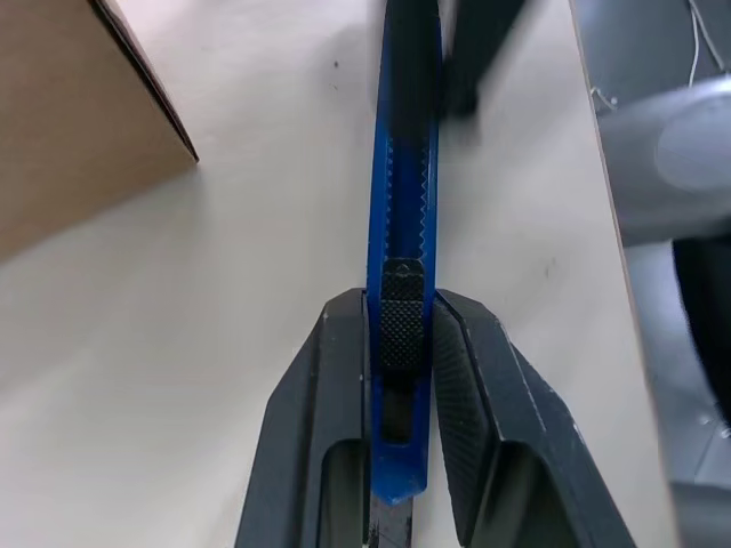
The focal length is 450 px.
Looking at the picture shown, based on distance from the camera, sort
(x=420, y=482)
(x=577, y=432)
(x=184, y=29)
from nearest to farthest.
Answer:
(x=577, y=432) < (x=420, y=482) < (x=184, y=29)

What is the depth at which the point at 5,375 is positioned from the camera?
0.333 ft

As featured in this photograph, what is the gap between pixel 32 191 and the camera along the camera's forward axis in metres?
0.086

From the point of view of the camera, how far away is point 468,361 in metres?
0.069

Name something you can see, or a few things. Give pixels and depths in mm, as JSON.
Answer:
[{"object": "blue cutter", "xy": [400, 228], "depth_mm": 100}]

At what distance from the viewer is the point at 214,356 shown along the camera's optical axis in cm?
10.0

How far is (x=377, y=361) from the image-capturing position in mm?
93

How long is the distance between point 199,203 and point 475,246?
67 mm

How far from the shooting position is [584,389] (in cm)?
9.8

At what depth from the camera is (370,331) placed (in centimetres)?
9.4

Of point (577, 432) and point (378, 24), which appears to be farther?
point (378, 24)

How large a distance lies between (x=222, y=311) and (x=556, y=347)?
76mm

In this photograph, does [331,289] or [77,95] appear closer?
[77,95]

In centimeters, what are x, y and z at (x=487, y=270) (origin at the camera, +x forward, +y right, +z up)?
(10.4, 2.8, 0.1)

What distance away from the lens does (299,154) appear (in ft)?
0.364

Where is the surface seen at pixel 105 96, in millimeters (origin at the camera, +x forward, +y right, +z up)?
(74, -43, 30)

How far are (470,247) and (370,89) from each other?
0.047m
